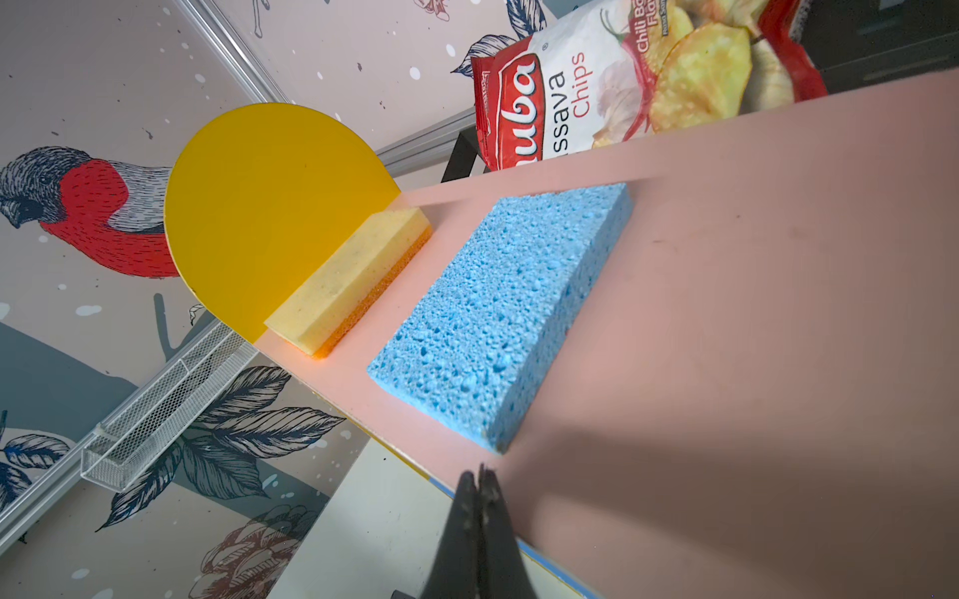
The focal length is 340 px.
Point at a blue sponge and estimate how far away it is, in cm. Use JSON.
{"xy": [498, 315], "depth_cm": 13.2}
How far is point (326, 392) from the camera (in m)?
0.182
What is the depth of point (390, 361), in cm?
14.8
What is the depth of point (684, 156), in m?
0.164
